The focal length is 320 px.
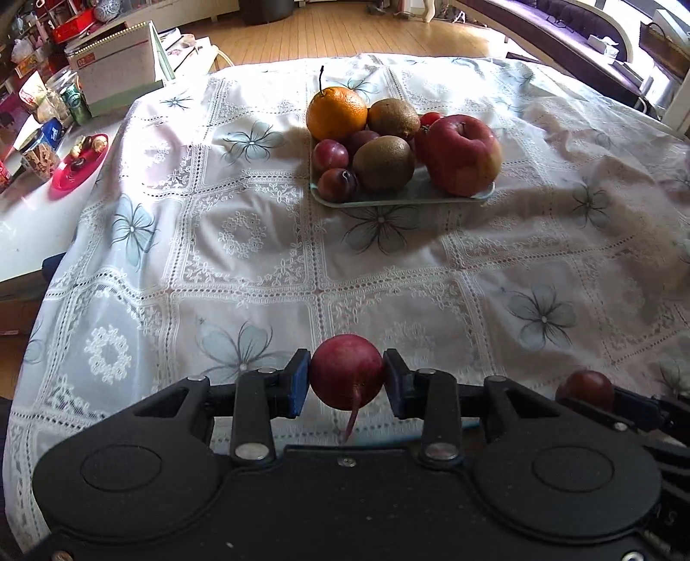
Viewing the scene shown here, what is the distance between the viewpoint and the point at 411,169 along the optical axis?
11.52 inches

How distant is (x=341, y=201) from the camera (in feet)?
0.956

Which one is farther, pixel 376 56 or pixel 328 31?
pixel 328 31

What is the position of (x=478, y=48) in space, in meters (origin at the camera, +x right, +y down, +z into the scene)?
(0.809, -1.449, 1.495)

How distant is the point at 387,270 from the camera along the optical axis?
292mm

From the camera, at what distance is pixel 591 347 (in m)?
0.236

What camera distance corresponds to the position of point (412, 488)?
0.163 feet

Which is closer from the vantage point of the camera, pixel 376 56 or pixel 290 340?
pixel 290 340

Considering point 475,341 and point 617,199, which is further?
point 617,199

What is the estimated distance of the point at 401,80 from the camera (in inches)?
16.49

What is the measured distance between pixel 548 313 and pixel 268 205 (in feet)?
0.931

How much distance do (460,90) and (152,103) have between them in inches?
18.58

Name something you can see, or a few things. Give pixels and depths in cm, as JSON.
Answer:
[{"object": "round red radish-like fruit", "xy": [346, 374], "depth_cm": 12.9}, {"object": "pale green fruit tray", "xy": [414, 200], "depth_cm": 29.5}]

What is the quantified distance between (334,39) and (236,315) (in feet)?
5.957

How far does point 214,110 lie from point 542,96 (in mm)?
547

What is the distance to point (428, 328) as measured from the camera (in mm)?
262

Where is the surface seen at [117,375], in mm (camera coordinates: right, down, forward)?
(-185, 76, 201)

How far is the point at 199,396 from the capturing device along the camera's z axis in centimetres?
8.0
